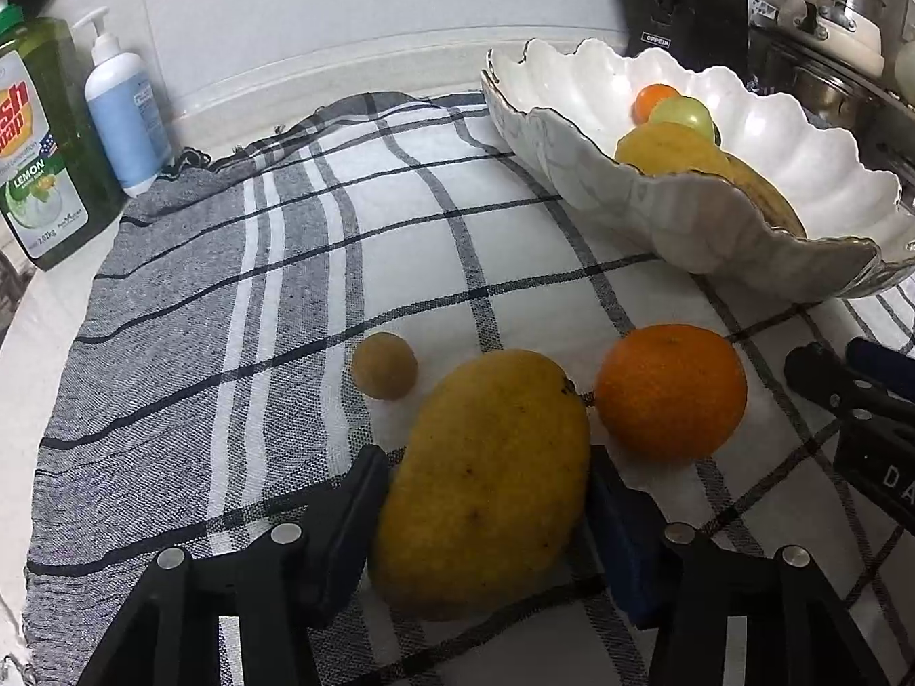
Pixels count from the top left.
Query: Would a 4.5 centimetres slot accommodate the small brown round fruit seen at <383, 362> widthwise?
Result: Yes.
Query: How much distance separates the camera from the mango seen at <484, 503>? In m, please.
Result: 0.086 metres.
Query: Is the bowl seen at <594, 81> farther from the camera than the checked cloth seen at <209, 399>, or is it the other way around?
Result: The bowl.
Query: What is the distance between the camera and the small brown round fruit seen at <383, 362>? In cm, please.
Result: 13.1 centimetres.
